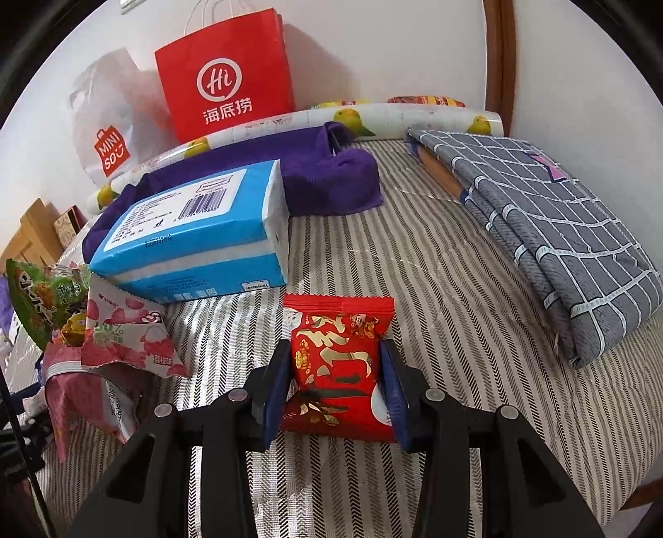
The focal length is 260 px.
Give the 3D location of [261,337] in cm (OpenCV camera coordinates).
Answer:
(-4.3, 3.2, 13.7)

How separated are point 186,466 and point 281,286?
0.12 metres

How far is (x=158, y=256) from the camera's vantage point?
0.13 m

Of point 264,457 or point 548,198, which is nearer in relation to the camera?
point 264,457

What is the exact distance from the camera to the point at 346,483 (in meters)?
0.08

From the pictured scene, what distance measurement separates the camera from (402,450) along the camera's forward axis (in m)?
0.09

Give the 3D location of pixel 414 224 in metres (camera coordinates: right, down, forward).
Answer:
(0.064, -0.047, 0.199)

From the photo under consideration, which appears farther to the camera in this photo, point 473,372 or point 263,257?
point 263,257

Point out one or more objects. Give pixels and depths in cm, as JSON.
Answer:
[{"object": "blue tissue pack", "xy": [194, 232], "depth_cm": 12.5}, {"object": "red paper bag", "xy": [226, 79], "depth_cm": 29.8}, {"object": "glossy red packet", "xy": [337, 364], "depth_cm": 10.0}, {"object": "pink lychee packet", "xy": [128, 339], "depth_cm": 10.2}]

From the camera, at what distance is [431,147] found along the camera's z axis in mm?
245

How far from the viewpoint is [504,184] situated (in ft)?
0.58

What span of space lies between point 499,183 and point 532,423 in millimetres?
186

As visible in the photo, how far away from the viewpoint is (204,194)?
148 millimetres

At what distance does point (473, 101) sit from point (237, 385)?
0.70 m

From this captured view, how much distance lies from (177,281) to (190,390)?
0.07 metres

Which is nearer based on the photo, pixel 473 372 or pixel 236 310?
pixel 473 372

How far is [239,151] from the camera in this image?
34.1 cm

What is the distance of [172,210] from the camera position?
14.3 centimetres
